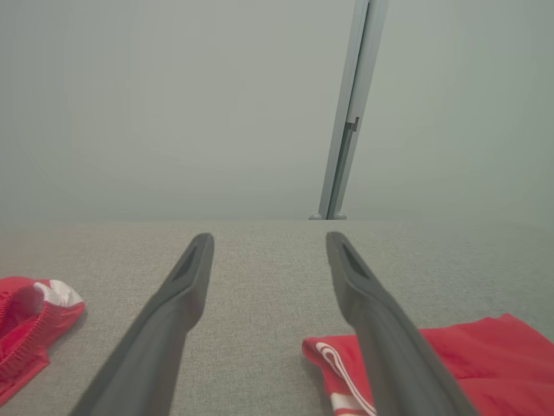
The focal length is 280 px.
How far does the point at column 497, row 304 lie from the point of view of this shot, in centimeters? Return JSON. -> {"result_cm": 29.6}
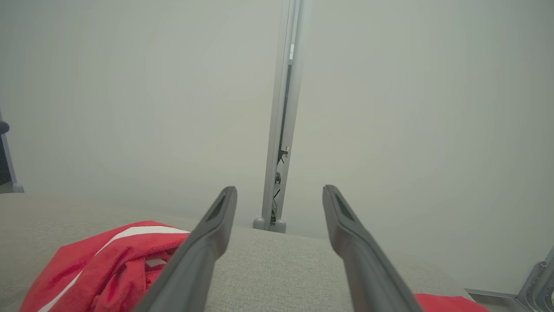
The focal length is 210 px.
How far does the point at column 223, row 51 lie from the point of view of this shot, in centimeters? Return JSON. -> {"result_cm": 60.9}
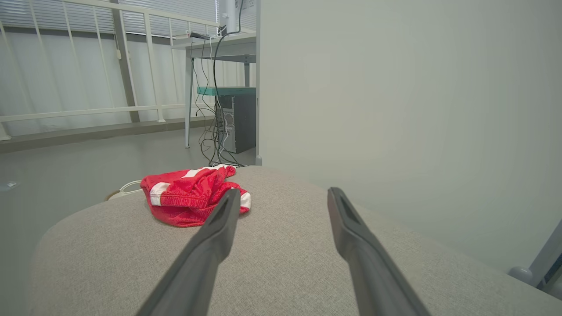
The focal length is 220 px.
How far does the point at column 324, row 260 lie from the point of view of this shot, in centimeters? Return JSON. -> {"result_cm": 27.2}
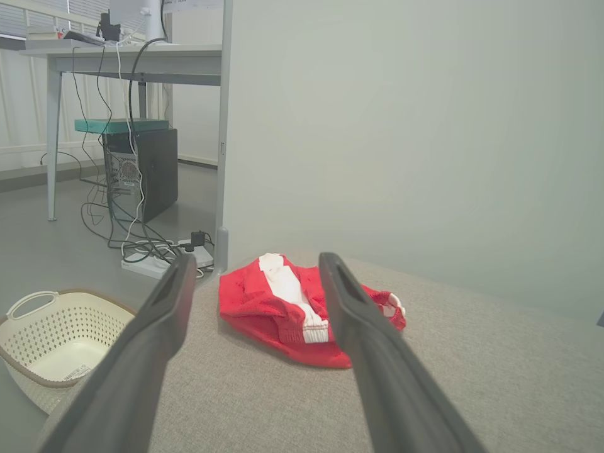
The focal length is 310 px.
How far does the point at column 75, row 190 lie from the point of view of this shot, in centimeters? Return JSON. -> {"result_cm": 197.3}
